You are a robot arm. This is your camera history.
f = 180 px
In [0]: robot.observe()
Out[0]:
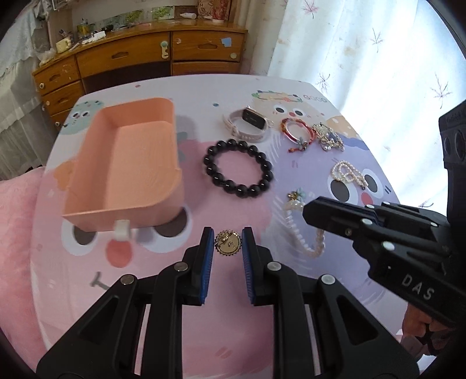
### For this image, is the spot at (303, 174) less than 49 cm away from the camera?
yes

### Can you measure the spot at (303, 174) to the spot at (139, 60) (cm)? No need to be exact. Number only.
85

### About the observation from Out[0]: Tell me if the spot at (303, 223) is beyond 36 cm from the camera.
no

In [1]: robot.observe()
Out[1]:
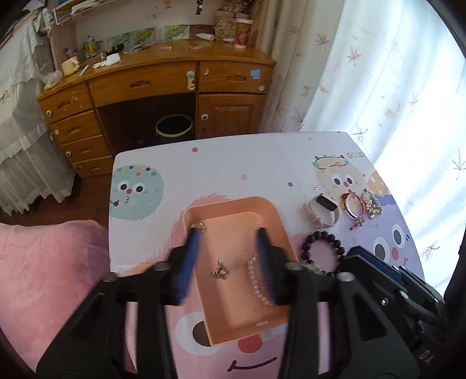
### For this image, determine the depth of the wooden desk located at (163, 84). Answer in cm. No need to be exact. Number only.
64

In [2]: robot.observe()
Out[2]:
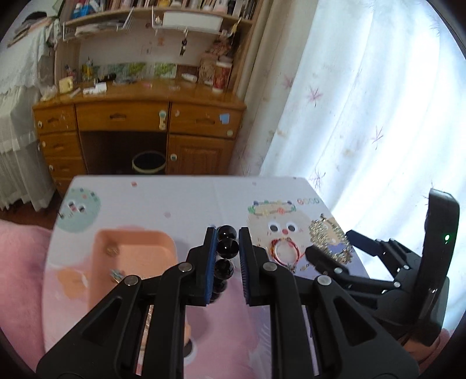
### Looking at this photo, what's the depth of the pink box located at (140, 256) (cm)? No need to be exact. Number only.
25

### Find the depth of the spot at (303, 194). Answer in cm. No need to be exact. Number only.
48

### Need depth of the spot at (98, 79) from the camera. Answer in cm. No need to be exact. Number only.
72

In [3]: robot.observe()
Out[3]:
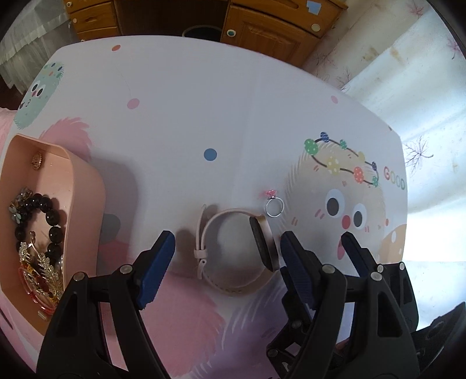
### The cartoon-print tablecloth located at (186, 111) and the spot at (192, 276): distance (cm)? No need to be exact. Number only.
14

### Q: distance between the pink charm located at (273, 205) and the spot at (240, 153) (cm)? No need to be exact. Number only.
5

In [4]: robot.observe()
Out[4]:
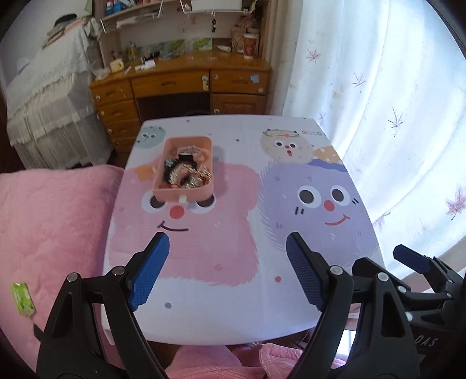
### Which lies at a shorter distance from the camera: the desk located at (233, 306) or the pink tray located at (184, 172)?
desk

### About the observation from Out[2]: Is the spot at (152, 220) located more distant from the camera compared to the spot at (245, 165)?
no

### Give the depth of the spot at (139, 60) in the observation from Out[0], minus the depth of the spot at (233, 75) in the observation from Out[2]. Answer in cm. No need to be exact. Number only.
-38

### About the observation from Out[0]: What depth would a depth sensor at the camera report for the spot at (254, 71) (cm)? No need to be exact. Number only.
67

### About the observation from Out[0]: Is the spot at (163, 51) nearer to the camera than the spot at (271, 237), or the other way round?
spot at (271, 237)

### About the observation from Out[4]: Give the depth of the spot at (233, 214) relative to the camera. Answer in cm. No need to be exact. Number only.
39

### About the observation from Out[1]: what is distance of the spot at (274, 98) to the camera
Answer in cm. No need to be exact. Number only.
78

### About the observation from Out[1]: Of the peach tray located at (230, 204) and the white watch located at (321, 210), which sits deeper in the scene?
white watch

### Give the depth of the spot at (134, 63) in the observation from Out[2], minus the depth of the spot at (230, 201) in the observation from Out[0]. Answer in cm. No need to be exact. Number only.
70

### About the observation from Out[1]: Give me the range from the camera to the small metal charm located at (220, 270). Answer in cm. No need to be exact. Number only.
23

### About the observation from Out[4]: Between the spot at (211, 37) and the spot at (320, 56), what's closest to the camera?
spot at (320, 56)

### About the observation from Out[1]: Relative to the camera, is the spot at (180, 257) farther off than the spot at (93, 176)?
no

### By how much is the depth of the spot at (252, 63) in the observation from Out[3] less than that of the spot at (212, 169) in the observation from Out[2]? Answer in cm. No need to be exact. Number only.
82

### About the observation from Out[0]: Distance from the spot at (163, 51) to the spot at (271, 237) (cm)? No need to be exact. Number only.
86

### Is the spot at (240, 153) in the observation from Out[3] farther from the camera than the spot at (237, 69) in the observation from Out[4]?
no

